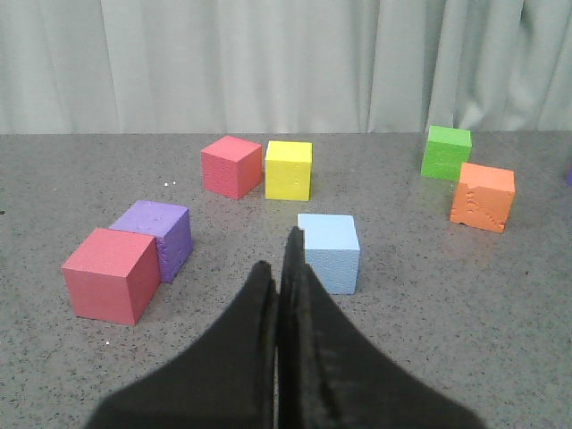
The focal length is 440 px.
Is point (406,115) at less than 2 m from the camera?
Yes

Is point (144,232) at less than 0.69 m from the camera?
Yes

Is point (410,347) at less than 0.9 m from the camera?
Yes

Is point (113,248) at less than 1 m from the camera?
Yes

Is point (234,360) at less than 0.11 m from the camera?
Yes

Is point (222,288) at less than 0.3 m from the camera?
No

